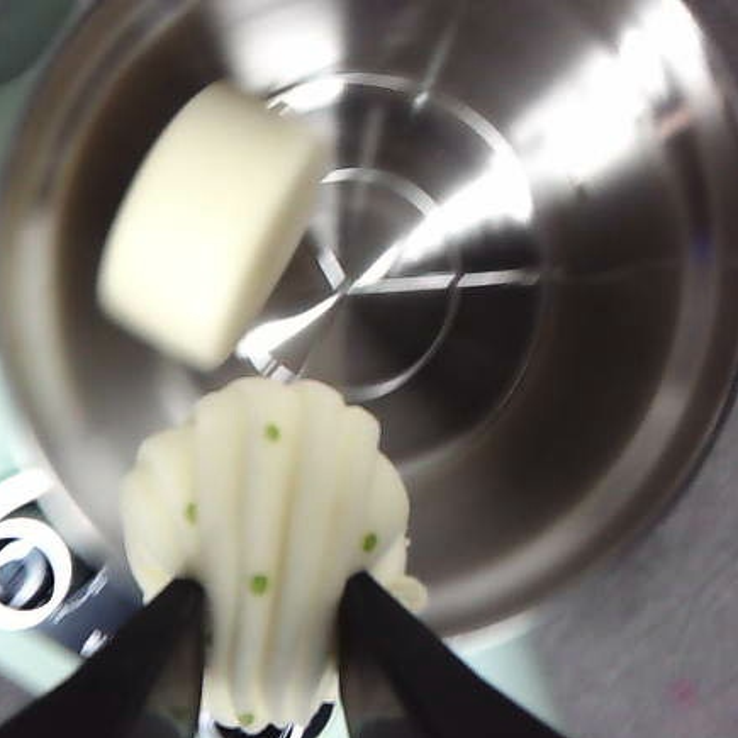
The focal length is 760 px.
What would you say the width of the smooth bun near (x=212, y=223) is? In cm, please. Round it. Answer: 4cm
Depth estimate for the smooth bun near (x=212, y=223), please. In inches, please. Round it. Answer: 6in
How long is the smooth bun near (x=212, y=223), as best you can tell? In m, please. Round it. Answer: 0.06m
